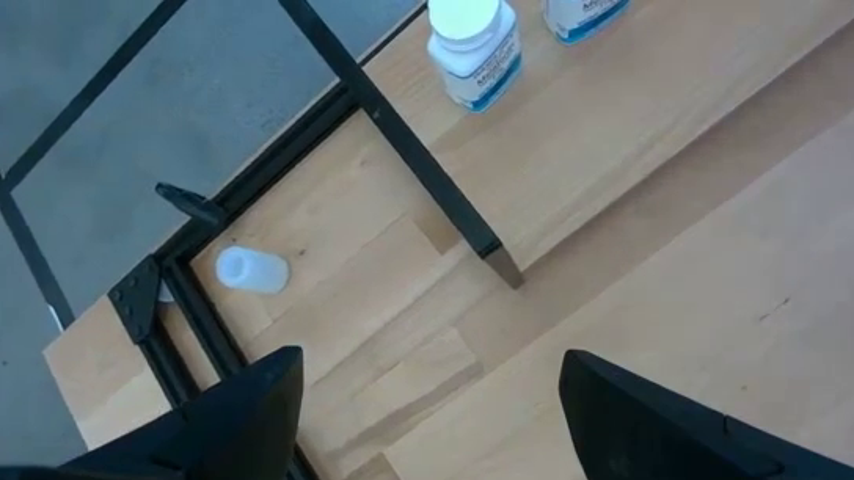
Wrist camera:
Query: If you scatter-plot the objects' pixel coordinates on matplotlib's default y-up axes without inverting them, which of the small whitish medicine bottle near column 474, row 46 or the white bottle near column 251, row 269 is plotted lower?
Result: the small whitish medicine bottle
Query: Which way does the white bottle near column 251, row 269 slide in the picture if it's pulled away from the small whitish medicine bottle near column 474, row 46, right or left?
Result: left
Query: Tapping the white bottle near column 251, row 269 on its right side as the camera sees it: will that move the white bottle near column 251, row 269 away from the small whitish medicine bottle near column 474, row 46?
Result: yes
